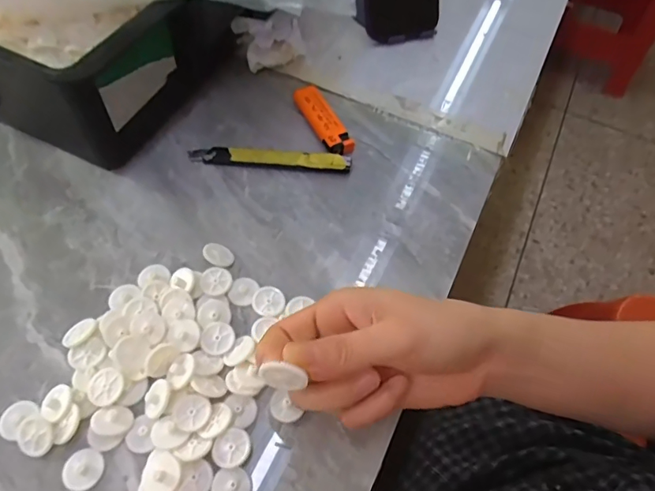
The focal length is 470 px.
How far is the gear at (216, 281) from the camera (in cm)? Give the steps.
Endpoints: (199, 281), (232, 281)
Physical span ≈ 2.3 cm
Span in the image = 232 - 199 = 33 px
Distance = focal length × physical span / span in the image = 470 × 2.3 / 33 = 32.8 cm
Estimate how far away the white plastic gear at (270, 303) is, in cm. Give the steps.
Endpoints: (251, 301), (285, 301)
Physical span ≈ 2.3 cm
Span in the image = 285 - 251 = 34 px
Distance = focal length × physical span / span in the image = 470 × 2.3 / 34 = 31.8 cm
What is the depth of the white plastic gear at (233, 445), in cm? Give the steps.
Endpoints: (231, 427), (231, 468)
Physical span ≈ 2.3 cm
Span in the image = 468 - 427 = 41 px
Distance = focal length × physical span / span in the image = 470 × 2.3 / 41 = 26.4 cm
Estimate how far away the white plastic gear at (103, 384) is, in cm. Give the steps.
Endpoints: (105, 367), (105, 406)
Physical span ≈ 2.3 cm
Span in the image = 406 - 367 = 39 px
Distance = focal length × physical span / span in the image = 470 × 2.3 / 39 = 27.7 cm
